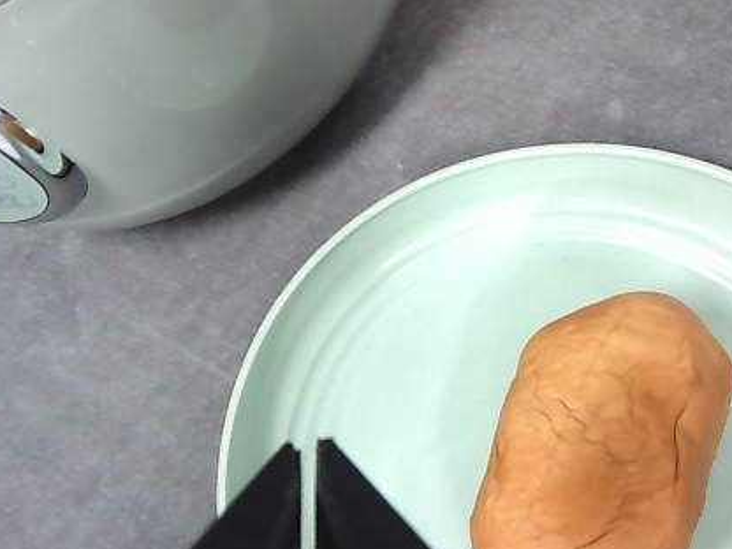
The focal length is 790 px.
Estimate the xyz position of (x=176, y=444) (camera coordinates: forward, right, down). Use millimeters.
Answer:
(287, -69, 62)

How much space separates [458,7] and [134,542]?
0.784ft

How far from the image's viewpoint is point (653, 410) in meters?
0.19

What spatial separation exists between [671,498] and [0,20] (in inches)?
7.98

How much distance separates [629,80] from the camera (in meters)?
0.29

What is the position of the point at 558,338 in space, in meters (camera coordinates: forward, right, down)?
(0.208, 0.049, 0.016)

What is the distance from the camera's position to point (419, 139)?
12.06 inches

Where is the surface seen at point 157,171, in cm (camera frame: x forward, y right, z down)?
(26.9, -7.2, -3.5)

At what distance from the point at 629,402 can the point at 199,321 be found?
0.17 meters

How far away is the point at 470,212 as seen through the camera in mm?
271

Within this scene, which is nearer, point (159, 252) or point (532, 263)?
point (532, 263)

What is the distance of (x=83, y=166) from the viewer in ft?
0.84

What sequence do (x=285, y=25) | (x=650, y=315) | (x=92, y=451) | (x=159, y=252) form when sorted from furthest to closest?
(x=159, y=252) → (x=92, y=451) → (x=285, y=25) → (x=650, y=315)

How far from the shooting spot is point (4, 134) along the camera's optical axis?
0.779ft

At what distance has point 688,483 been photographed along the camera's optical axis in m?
0.19

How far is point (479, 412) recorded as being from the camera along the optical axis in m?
0.26

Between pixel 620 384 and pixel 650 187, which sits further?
pixel 650 187

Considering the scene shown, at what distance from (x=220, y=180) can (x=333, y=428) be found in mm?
97

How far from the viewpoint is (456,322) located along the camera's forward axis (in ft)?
0.88

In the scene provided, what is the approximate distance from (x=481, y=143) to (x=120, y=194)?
132 millimetres

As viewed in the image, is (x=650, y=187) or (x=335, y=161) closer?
(x=650, y=187)

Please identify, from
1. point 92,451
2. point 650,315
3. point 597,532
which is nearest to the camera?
point 597,532

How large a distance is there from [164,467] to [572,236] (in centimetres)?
16.4
